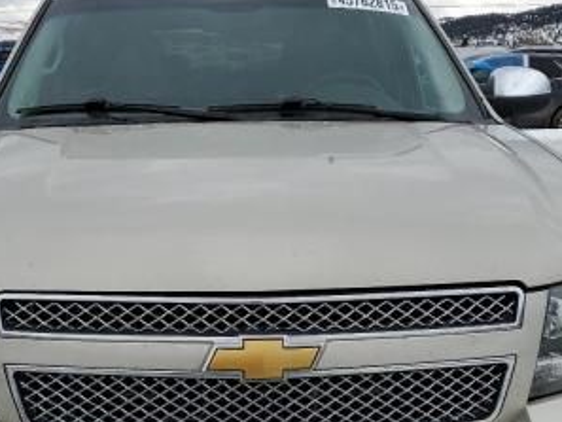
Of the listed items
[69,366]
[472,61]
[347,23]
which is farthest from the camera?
[472,61]

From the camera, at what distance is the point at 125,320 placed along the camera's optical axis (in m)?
1.96

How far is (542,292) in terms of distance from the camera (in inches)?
82.9

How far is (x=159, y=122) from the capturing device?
315cm

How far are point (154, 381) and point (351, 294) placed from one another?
0.44 m

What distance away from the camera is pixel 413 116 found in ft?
10.9

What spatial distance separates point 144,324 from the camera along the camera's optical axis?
1.96 metres

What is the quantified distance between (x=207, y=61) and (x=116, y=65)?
1.07 ft

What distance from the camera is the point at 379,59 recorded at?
143 inches

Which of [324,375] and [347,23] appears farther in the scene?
[347,23]

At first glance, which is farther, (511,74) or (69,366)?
(511,74)

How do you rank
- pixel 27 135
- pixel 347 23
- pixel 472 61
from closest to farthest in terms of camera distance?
pixel 27 135 → pixel 347 23 → pixel 472 61

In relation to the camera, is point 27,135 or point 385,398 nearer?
point 385,398

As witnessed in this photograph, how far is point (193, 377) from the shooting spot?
1.97 metres

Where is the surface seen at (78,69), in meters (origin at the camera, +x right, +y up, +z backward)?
(-0.73, 0.51, -3.49)

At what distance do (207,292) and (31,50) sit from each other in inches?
79.9

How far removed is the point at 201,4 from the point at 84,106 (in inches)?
28.5

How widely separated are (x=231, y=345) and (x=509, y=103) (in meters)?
2.41

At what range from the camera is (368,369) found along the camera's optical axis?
198 cm

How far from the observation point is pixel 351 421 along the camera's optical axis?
2.02 m

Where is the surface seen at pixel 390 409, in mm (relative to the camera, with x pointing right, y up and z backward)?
(232, -420, -2032)

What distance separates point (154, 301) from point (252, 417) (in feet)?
1.05

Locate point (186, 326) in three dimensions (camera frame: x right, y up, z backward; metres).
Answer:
(-0.19, -0.24, -1.96)
